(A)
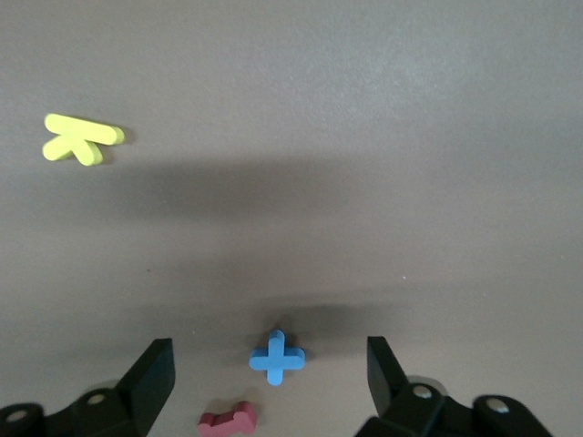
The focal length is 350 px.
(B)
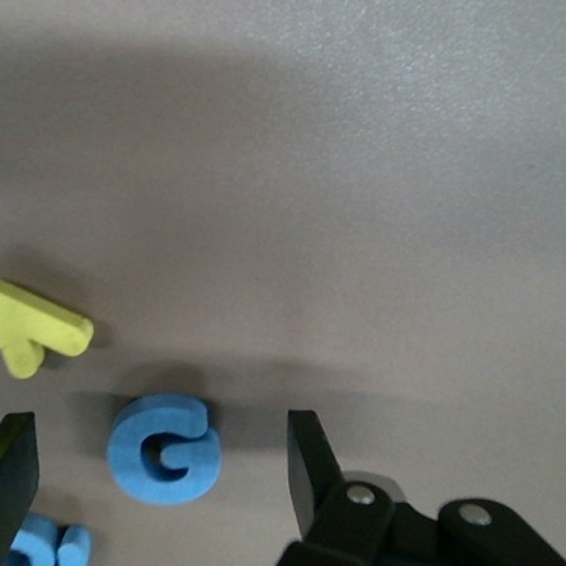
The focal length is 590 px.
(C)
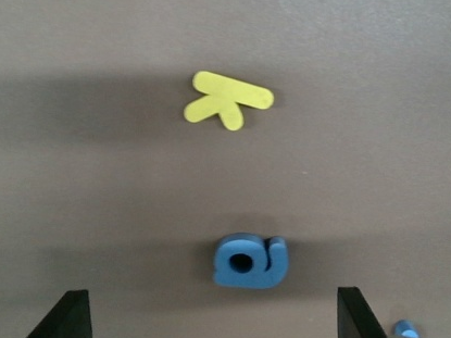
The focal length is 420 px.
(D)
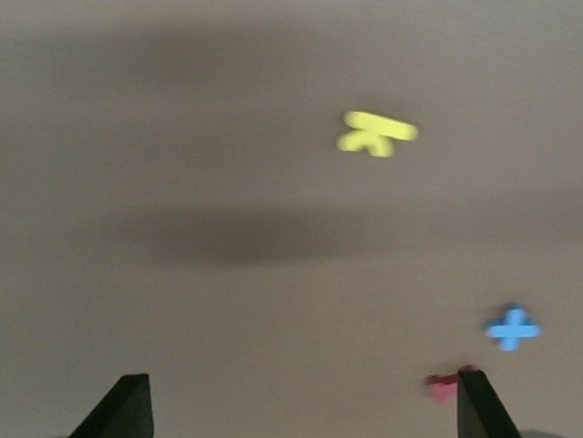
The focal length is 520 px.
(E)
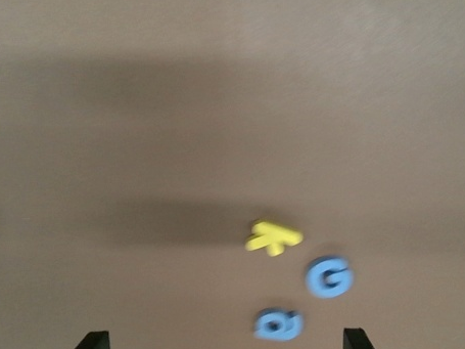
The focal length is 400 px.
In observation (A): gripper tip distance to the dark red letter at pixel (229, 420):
7.1 centimeters
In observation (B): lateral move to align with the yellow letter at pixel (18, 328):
left by 3.7 centimeters
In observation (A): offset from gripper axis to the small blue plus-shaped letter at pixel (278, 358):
right by 0.3 centimeters, down by 1.7 centimeters
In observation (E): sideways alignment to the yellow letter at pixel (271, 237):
right by 2.5 centimeters
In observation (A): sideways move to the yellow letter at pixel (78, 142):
left by 9.0 centimeters
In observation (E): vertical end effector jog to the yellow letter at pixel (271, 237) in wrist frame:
up by 1.4 centimeters
